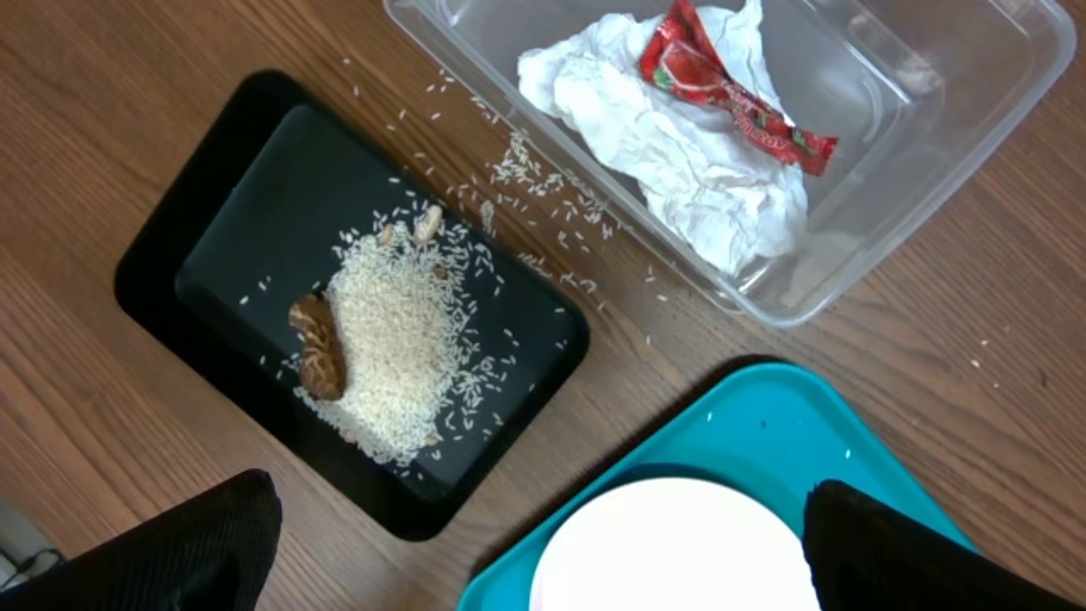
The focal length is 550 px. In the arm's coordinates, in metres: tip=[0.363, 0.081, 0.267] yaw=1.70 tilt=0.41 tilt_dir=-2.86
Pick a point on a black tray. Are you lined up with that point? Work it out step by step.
Black tray: at (284, 184)
Going straight down, the gripper lands at: (572, 341)
Offset right in the picture ≈ -0.198 m
Offset up in the picture ≈ 0.103 m
Picture right, in the arm's axes = (cos(yaw), sin(yaw)) = (cos(1.70), sin(1.70)) = (-0.129, 0.992)
Picture up, in the arm's axes = (-sin(yaw), cos(yaw)) = (-0.992, -0.129)
Move = offset right × picture right + offset up × picture up = -0.198 × (-0.129, 0.992) + 0.103 × (-0.992, -0.129) = (-0.077, -0.210) m
Target = tip + move = (0.363, 0.081) + (-0.077, -0.210) = (0.286, -0.129) m
Distance to move = √((-0.077)² + (-0.210)²) = 0.224 m
Lined up (within 0.02 m)? 0.224 ≥ 0.02, so no
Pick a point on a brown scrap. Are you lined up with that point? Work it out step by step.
Brown scrap: at (323, 372)
Going straight down, the gripper lands at: (572, 341)
Offset right in the picture ≈ -0.163 m
Offset up in the picture ≈ -0.022 m
Picture right, in the arm's axes = (cos(yaw), sin(yaw)) = (cos(1.70), sin(1.70)) = (-0.129, 0.992)
Picture up, in the arm's axes = (-sin(yaw), cos(yaw)) = (-0.992, -0.129)
Move = offset right × picture right + offset up × picture up = -0.163 × (-0.129, 0.992) + (-0.022) × (-0.992, -0.129) = (0.043, -0.159) m
Target = tip + move = (0.363, 0.081) + (0.043, -0.159) = (0.406, -0.078) m
Distance to move = √(0.043² + (-0.159)²) = 0.165 m
Lined up (within 0.02 m)? 0.165 ≥ 0.02, so no
